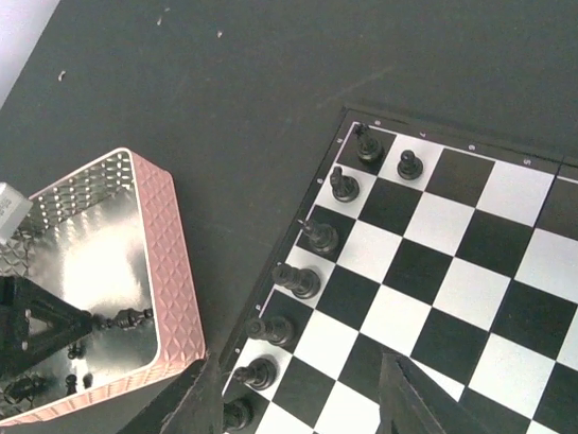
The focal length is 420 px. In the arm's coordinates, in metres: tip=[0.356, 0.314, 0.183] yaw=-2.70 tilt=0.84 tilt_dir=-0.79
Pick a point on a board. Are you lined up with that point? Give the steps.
Board: at (462, 297)
Spot straight below the gripper: (395, 376)
Gap right in the picture ≈ 0.041 m
Gap up in the picture ≈ 0.042 m
Picture right, in the arm's axes = (cos(yaw), sin(yaw)) = (cos(-2.70), sin(-2.70)) = (-0.904, -0.427)
Picture up, in the arm's axes = (-sin(yaw), cos(yaw)) = (0.427, -0.904)
Move = gap right × picture right + gap up × picture up = 0.041 × (-0.904, -0.427) + 0.042 × (0.427, -0.904) = (-0.019, -0.055) m
Target = tip + move = (0.356, 0.314) + (-0.019, -0.055) = (0.337, 0.259) m
Distance to move = √((-0.019)² + (-0.055)²) = 0.058 m
Lined up (within 0.02 m)? 0.058 ≥ 0.02, so no
